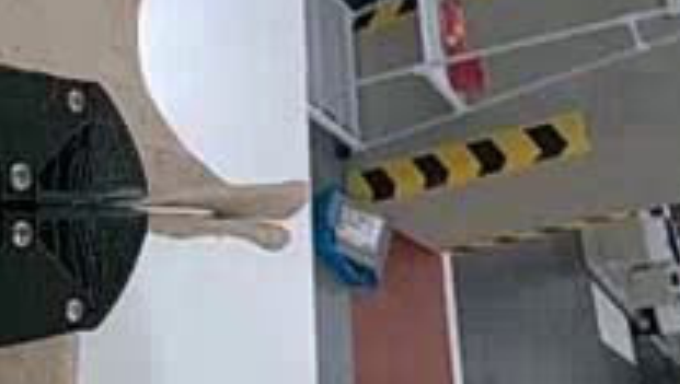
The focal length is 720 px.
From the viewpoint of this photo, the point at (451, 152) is 2242 millimeters away.
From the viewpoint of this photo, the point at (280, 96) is 524 millimeters away.
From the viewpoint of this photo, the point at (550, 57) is 2159 millimeters away.
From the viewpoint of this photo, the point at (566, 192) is 2409 millimeters away.
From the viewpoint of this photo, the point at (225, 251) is 426 millimeters away.
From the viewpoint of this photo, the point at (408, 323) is 2743 millimeters away.
